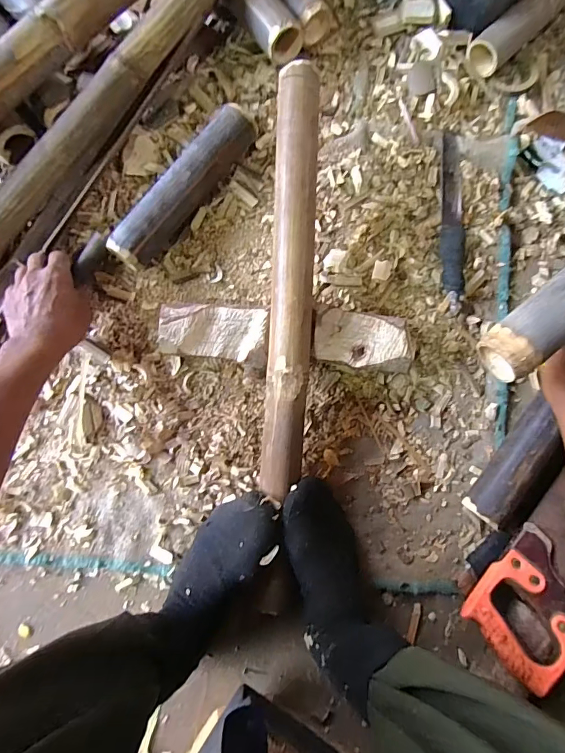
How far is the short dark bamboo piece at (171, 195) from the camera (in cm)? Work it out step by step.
Opposite edges: (248, 115), (121, 260)
Actual size across the view ≈ 26.5 cm
Size in pixels = √((248 − 121)² + (260 − 115)²) = 193 px
Focal length ≈ 400 px
Depth = focal length × actual size ÷ size in pixels = 400 × 26.5 ÷ 193 = 54.9 cm
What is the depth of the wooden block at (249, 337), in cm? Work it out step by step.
Opposite edges: (156, 334), (411, 340)
Actual size across the view ≈ 34.3 cm
Size in pixels = √((411 − 156)² + (340 − 334)²) = 255 px
Depth = focal length × actual size ÷ size in pixels = 400 × 34.3 ÷ 255 = 53.8 cm
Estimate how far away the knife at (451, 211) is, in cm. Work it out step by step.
Opposite edges: (453, 133), (451, 308)
Actual size across the view ≈ 25.6 cm
Size in pixels = √((453 − 451)² + (308 − 133)²) = 175 px
Depth = focal length × actual size ÷ size in pixels = 400 × 25.6 ÷ 175 = 58.5 cm
